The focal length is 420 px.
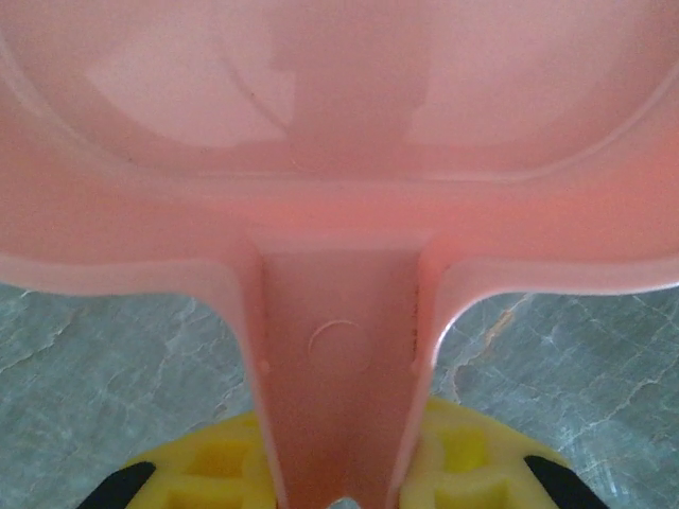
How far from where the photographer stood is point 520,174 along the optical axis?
0.08 metres

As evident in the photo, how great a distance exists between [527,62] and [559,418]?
198mm

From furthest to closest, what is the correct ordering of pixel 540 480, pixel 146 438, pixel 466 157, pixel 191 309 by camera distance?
pixel 146 438 → pixel 191 309 → pixel 466 157 → pixel 540 480

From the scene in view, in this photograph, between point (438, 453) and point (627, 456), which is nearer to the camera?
point (438, 453)

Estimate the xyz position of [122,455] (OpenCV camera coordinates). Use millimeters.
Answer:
(-111, 105, 216)

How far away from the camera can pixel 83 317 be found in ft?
0.61

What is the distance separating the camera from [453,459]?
0.07 meters

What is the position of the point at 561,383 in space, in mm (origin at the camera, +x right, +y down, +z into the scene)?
(111, 62, 202)

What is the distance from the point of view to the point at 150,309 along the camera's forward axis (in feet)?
0.60

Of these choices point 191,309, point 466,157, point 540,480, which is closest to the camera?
point 540,480

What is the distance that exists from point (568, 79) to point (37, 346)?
22.5cm

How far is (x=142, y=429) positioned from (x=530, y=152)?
21.7 cm

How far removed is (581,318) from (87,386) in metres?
0.23

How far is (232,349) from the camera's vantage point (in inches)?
7.57

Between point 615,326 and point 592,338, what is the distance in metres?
0.01

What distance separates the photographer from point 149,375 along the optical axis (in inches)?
7.76

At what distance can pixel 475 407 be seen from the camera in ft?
0.68

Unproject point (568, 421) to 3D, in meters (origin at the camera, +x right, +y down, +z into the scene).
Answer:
(0.120, 0.085, 0.212)

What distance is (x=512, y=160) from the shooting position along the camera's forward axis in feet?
0.26

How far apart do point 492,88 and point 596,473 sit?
24.2 centimetres

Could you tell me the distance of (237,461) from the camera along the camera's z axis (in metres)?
0.07

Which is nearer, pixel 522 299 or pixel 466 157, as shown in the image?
pixel 466 157

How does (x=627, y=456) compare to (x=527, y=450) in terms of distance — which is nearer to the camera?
(x=527, y=450)
